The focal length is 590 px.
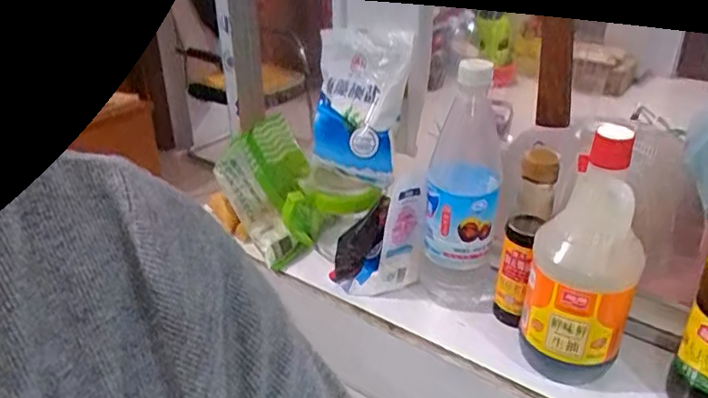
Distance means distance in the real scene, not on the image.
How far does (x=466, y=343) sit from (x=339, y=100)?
0.275m

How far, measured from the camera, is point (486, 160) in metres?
0.560

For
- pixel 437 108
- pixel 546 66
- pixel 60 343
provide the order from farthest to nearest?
1. pixel 437 108
2. pixel 546 66
3. pixel 60 343

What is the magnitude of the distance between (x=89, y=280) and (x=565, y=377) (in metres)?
0.441

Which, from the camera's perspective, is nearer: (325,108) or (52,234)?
(52,234)

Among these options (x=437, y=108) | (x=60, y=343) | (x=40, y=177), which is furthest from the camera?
(x=437, y=108)

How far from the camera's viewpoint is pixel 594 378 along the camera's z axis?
0.516 meters

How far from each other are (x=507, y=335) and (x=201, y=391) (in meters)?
0.426

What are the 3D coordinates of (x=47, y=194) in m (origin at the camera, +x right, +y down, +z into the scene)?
(-0.108, -0.001, 0.206)

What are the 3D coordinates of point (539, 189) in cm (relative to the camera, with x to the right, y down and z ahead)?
(16.3, -0.8, 51.5)

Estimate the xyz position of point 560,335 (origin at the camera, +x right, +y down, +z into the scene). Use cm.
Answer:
(17.2, 11.4, 48.8)

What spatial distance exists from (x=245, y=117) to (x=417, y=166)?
0.249 m

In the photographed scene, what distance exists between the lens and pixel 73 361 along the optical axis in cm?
18.9

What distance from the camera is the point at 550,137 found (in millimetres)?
536

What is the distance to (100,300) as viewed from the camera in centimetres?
19.9

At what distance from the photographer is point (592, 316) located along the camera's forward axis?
46.7cm

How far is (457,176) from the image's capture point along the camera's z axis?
58.9 cm

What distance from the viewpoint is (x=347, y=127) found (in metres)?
0.610

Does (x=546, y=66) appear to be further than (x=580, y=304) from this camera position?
Yes

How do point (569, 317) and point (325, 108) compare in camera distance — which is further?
point (325, 108)

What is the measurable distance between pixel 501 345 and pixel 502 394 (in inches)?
1.75

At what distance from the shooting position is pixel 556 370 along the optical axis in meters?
0.517

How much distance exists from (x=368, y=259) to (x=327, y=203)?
0.283 feet
